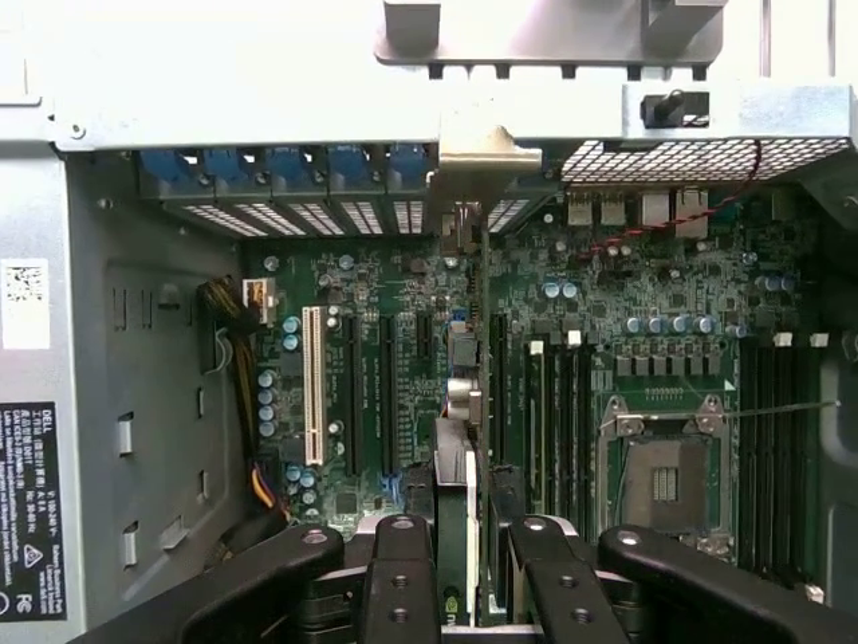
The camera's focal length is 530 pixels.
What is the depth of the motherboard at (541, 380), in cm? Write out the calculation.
Real size ≈ 30.9 cm
Edge pixels: (258, 380), (811, 380)
Size in pixels = 811 - 258 = 553 px
Distance = focal length × real size / size in pixels = 530 × 30.9 / 553 = 29.6 cm
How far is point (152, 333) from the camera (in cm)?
19.6
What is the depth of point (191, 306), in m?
0.229
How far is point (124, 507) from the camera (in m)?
0.174
